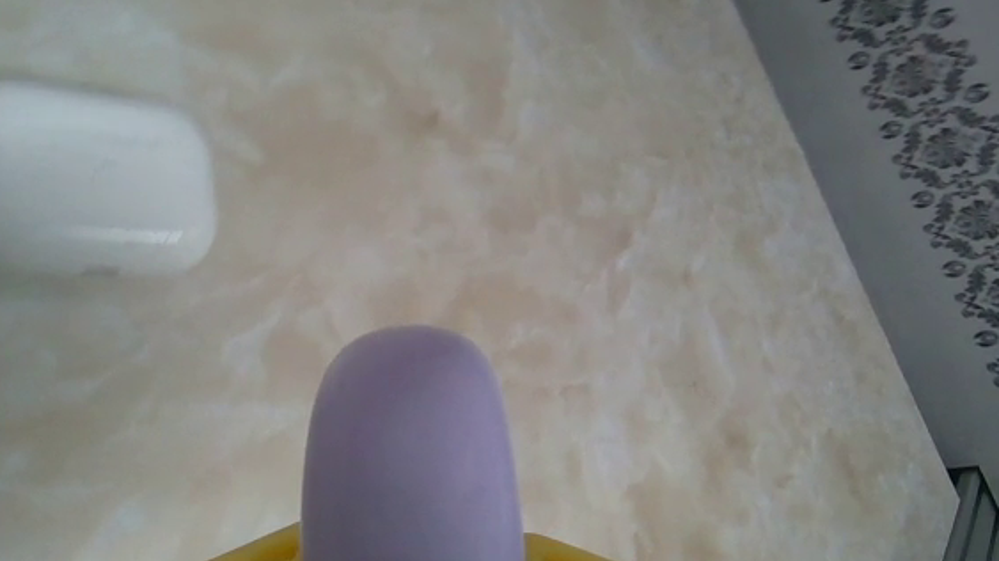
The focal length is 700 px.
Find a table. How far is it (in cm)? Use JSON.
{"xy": [609, 235], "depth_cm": 32.1}
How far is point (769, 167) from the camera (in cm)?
47.2
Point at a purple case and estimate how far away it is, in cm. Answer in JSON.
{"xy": [410, 501], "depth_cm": 6.0}
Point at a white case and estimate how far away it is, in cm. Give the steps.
Location: (78, 178)
Edges: (78, 91), (78, 274)
Size in pixels = 274 - 91 = 183 px
Actual size: about 4.4 cm
Depth = focal length * actual size / size in pixels = 700 * 4.4 / 183 = 16.8 cm
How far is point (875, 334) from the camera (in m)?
0.51
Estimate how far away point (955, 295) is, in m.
0.54
